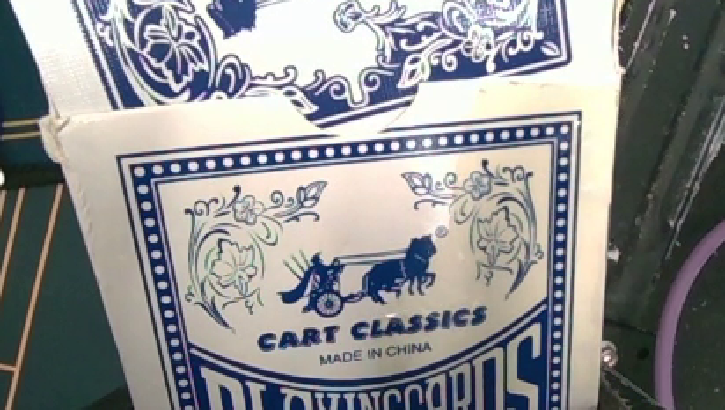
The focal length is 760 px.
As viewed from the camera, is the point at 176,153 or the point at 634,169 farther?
the point at 634,169

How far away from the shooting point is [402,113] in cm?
8.8

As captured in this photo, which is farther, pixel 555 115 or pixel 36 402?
pixel 36 402

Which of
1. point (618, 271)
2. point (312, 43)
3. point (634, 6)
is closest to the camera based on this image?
point (312, 43)

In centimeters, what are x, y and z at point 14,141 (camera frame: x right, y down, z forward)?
(-12.9, -2.3, 29.6)

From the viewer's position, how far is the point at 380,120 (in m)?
0.09

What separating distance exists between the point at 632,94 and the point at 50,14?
0.943 feet

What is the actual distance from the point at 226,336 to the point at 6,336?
10.13 inches

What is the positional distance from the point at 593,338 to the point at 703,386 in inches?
12.02

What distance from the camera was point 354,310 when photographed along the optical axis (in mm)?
96

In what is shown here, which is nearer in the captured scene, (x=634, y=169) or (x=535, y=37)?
(x=535, y=37)

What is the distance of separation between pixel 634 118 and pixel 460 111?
264 mm

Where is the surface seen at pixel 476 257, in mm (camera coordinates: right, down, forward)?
(14, 7, 94)

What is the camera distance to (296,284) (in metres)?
0.09

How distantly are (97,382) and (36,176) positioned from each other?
0.296 feet

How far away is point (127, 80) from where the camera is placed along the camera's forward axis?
0.274 ft

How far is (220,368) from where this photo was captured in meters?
0.10

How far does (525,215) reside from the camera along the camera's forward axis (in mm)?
93

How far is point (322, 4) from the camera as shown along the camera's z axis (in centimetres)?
8.3

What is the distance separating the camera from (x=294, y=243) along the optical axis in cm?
9.2

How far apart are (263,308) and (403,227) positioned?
0.066ft

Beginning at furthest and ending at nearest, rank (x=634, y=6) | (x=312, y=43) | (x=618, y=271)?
(x=618, y=271)
(x=634, y=6)
(x=312, y=43)

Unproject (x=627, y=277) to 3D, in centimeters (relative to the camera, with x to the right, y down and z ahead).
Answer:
(12.4, 3.4, 34.3)
